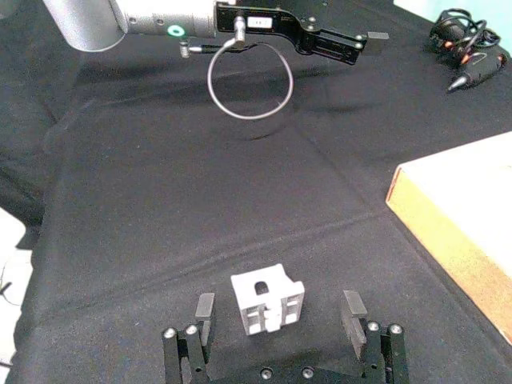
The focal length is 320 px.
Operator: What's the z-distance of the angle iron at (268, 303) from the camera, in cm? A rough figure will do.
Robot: 17
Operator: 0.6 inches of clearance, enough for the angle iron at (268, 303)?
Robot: no
